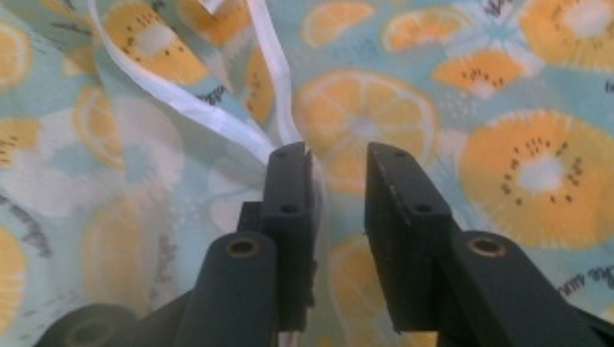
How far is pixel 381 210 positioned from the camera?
8.9 cm

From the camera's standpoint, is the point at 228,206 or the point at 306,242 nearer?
the point at 306,242

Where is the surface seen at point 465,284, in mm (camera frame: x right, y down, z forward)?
(23, 16, 65)

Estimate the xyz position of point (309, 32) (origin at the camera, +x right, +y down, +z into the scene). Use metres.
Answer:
(0.001, -0.056, 0.170)

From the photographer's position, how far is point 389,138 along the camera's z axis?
0.144 metres

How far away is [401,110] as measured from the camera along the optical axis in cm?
14.8

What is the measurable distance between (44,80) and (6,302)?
0.076m

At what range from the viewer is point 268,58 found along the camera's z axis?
14.7 cm

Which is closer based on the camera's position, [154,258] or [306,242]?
[306,242]

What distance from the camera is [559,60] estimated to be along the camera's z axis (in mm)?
151

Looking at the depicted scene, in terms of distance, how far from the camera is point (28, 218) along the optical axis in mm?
126

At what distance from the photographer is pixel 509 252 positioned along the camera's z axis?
69 mm

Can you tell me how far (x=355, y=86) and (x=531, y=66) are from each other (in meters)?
0.061

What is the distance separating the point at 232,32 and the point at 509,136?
10.4cm

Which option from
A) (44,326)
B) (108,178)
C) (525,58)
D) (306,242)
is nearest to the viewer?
(306,242)

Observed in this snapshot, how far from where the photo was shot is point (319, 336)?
0.094m

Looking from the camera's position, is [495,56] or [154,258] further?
[495,56]

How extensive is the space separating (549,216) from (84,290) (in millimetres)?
127

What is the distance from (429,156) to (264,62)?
0.063 meters

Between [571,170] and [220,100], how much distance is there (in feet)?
0.359

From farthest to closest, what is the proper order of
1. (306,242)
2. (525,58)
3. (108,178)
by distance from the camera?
(525,58), (108,178), (306,242)

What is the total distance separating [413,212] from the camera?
2.94 inches

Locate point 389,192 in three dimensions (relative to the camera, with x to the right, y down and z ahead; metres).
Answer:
(0.016, 0.004, 0.084)
